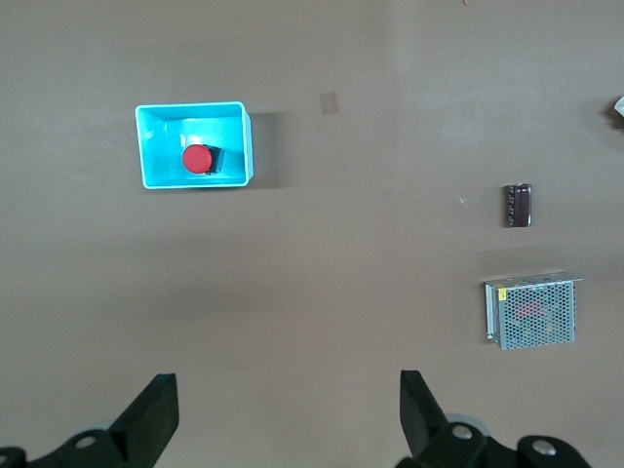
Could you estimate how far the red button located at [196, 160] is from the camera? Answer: The estimated depth of the red button located at [196, 160] from the camera is 49 cm.
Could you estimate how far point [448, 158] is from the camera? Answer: The estimated depth of point [448, 158] from the camera is 56 cm.
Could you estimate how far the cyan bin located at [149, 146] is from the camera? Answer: The estimated depth of the cyan bin located at [149, 146] from the camera is 52 cm.
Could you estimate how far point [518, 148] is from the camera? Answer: The estimated depth of point [518, 148] from the camera is 55 cm.
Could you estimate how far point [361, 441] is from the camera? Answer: The estimated depth of point [361, 441] from the camera is 65 cm.
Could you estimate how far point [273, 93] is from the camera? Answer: The estimated depth of point [273, 93] from the camera is 55 cm.
